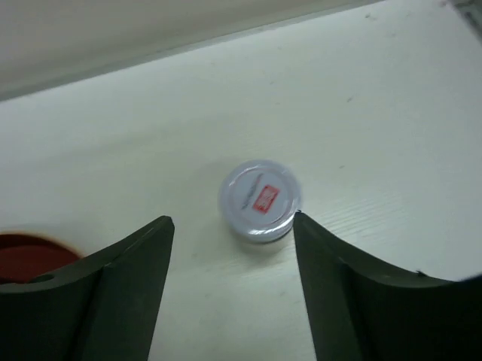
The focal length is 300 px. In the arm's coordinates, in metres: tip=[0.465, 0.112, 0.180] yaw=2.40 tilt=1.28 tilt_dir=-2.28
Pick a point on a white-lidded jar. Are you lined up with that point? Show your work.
White-lidded jar: pixel (260, 195)
Spot straight below the gripper: (255, 265)
Offset right in the picture: about 0.012 m
Offset up in the picture: about 0.037 m
Picture right, in the arm's axes = (cos(yaw), sin(yaw)) = (cos(2.40), sin(2.40)) = (-0.737, 0.675)
Picture up, in the arm's axes = (-sin(yaw), cos(yaw)) = (-0.675, -0.737)
Move = offset right * picture right + offset up * picture up = 0.012 * (-0.737, 0.675) + 0.037 * (-0.675, -0.737) = (-0.034, -0.019) m
Target = tip + move = (0.465, 0.112) + (-0.034, -0.019) = (0.431, 0.093) m
Length of the move = sqrt((-0.034)^2 + (-0.019)^2) = 0.039 m
Lined up (within 0.02 m)? 0.039 >= 0.02, so no
